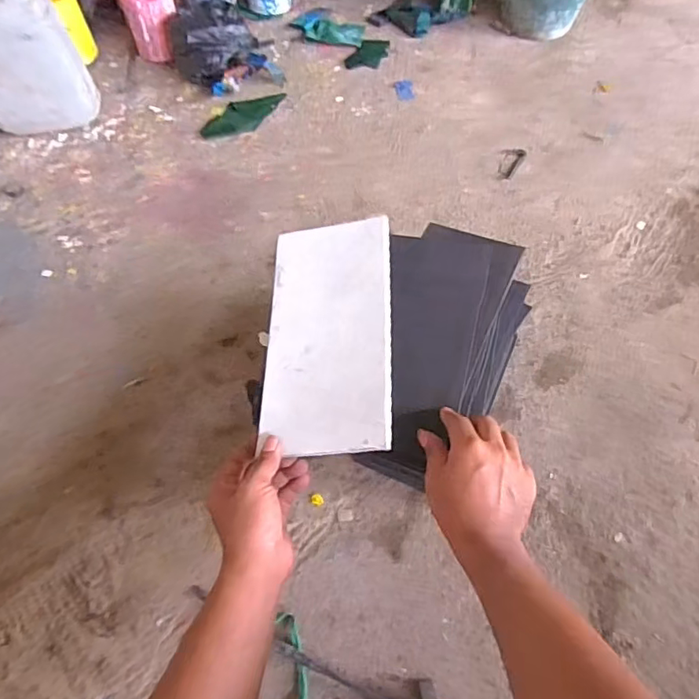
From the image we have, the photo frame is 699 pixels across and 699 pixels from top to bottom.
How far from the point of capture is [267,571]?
1.584 ft

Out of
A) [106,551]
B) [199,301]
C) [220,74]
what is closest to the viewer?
[106,551]

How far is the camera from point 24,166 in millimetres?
1048

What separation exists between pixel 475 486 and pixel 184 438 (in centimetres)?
45.6

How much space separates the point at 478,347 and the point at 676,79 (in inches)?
36.23

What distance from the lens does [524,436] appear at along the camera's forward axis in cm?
75.9

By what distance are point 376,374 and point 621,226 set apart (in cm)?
62.4

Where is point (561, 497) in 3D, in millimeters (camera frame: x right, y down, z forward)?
(275, 190, 715)

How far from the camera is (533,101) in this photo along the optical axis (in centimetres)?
111.6

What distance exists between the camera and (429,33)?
122.9 cm

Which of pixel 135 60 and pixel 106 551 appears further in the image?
pixel 135 60

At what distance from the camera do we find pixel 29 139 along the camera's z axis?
108.9cm

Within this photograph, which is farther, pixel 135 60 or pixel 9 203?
pixel 135 60

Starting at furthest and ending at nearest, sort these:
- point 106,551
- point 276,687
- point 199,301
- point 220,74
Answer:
point 220,74 → point 199,301 → point 106,551 → point 276,687

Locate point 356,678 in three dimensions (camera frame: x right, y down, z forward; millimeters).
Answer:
(10, 361, 632)

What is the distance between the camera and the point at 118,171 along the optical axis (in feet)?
3.42

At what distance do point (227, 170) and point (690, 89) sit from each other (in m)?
0.96

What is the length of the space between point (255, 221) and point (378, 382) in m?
0.53

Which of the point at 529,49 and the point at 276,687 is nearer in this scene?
the point at 276,687

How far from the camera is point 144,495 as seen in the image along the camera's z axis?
0.76 m

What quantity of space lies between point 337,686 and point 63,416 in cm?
51.4

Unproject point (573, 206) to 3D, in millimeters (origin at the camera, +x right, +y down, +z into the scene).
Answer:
(402, -257, 959)

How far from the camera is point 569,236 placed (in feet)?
3.04
